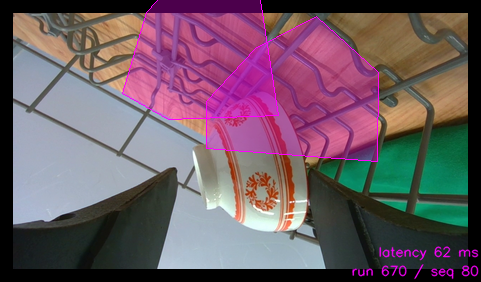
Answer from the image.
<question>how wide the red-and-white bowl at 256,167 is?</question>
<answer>approximately 7.4 cm</answer>
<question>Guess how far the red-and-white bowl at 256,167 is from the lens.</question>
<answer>approximately 14.2 cm</answer>
